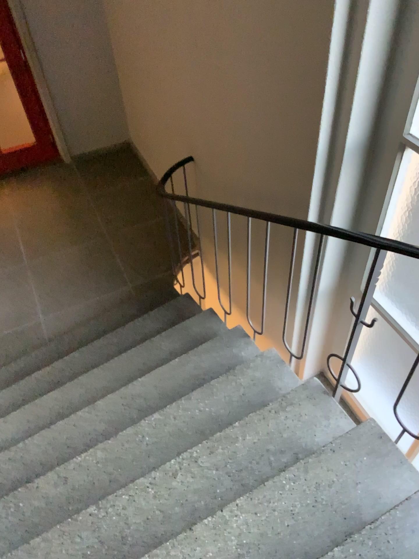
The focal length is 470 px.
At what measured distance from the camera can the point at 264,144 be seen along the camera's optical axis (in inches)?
89.7

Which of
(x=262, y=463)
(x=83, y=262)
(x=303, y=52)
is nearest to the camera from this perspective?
(x=303, y=52)

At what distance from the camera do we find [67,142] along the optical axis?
4879 mm

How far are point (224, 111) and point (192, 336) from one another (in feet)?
4.35

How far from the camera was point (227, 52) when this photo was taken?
2.29m

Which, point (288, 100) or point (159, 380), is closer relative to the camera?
point (288, 100)

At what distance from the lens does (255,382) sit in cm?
228

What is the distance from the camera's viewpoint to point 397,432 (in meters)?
2.66

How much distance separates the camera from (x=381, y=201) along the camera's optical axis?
1954 millimetres

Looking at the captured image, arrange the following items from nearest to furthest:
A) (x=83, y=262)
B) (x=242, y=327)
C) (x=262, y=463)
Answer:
(x=262, y=463)
(x=242, y=327)
(x=83, y=262)

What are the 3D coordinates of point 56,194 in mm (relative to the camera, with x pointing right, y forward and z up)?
(-1531, 4715, 799)

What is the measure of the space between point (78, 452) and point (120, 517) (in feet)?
1.69

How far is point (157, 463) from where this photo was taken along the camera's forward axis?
204 centimetres

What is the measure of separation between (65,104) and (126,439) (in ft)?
11.8

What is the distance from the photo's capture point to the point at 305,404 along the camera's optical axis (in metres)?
2.02

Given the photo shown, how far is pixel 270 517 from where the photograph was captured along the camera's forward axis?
1.59 metres

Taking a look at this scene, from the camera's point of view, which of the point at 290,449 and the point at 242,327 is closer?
the point at 290,449

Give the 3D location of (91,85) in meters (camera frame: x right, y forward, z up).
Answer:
(-1.15, 4.61, 1.86)

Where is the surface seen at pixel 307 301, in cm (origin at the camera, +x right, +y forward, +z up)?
(51, 241, -14)

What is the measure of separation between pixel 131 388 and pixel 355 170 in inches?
62.1

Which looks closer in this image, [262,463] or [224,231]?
[262,463]

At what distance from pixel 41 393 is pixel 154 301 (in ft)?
3.57

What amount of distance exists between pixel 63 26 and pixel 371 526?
4394 mm
